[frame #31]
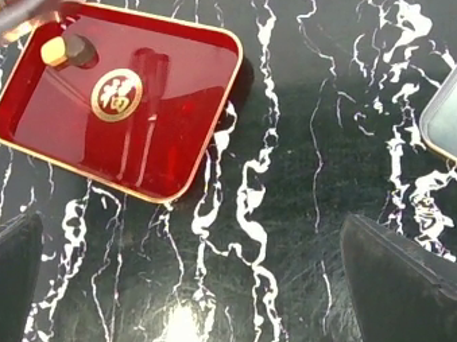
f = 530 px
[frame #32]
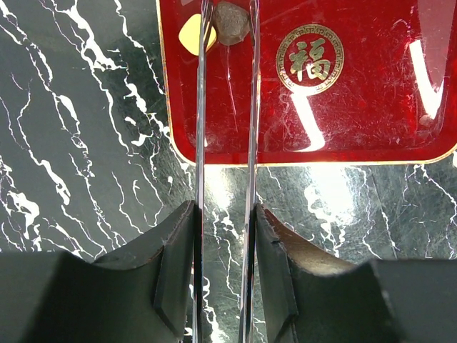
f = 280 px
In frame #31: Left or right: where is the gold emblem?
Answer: Left.
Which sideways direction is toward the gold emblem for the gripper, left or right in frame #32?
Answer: Right.
